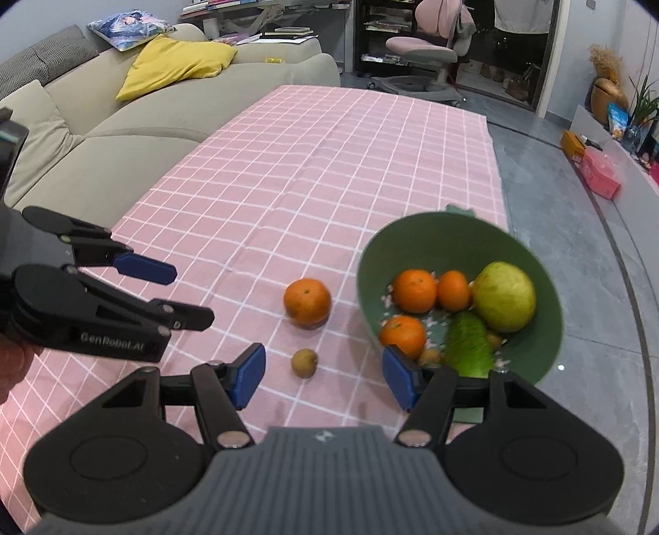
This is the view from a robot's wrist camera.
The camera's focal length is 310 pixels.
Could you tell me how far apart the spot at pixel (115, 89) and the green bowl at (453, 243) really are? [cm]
130.7 centimeters.
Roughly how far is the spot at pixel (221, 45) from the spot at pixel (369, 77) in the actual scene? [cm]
146.7 centimeters.
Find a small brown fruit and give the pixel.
(304, 362)
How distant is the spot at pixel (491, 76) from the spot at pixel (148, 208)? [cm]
379.5 centimeters.
